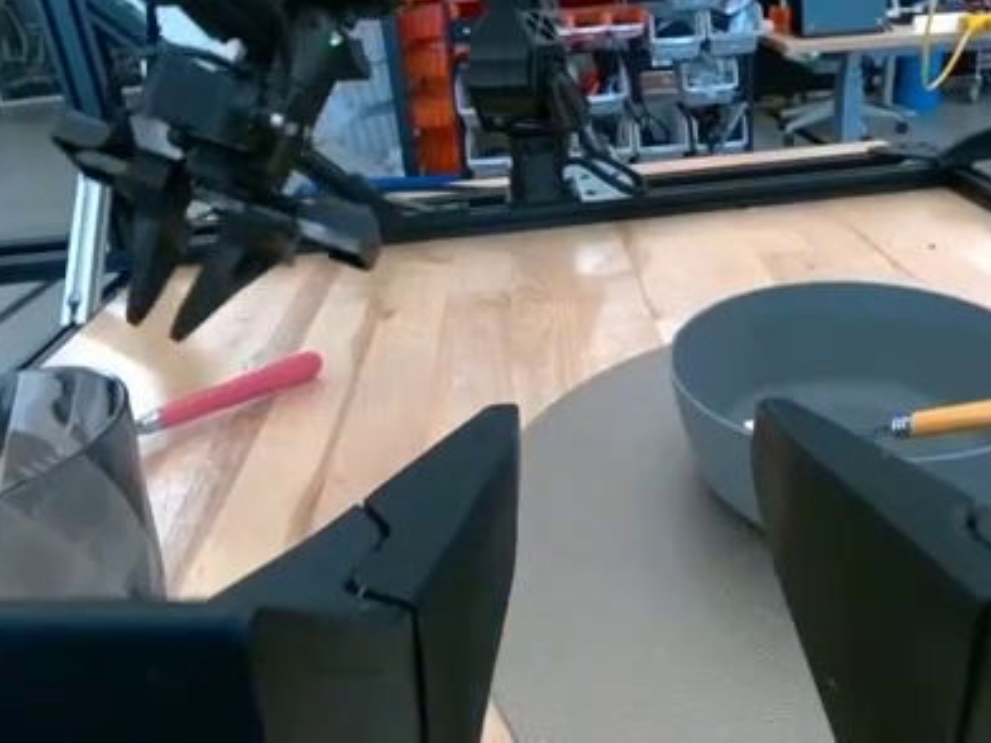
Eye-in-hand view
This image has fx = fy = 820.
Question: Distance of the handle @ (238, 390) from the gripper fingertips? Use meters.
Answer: Roughly 0.419 m

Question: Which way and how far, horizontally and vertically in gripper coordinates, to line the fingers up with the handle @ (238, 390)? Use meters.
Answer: 0.196 m left, 0.166 m down

